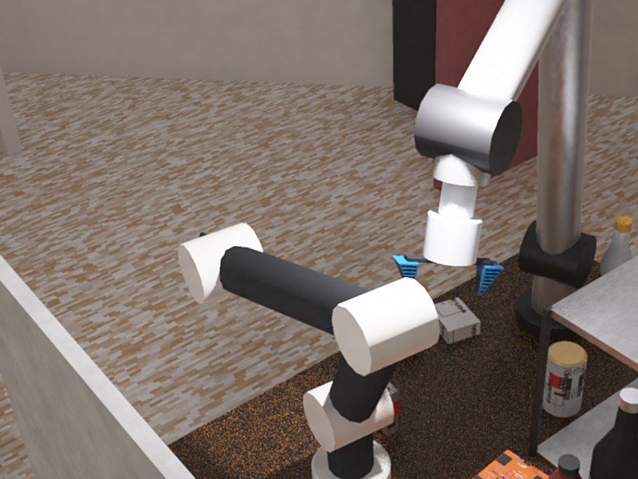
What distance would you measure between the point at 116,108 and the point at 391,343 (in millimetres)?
3487

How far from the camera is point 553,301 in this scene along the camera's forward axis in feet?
5.801

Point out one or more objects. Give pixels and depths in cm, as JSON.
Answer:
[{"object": "can", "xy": [564, 379], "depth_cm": 156.8}]

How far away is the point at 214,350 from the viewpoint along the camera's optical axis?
2.937 metres

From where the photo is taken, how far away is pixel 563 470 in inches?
52.01

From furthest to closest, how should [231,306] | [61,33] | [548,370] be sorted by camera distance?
[61,33], [231,306], [548,370]

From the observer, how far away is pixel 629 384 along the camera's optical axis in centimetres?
166.1

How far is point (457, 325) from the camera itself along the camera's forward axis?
179.2 cm

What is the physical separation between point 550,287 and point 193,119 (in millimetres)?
2804

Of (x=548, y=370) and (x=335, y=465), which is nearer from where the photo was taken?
(x=335, y=465)

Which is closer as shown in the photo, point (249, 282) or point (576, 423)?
point (249, 282)

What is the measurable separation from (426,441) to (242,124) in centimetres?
281.1

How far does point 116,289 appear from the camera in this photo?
10.611ft

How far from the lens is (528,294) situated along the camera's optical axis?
1852 millimetres

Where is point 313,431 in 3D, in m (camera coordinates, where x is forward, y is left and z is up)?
(1.462, 0.008, -0.298)

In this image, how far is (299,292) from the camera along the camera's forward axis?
129.4 cm

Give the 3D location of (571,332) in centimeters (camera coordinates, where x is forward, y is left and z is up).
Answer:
(177.9, -47.8, -17.6)

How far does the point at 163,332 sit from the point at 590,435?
1.743 metres
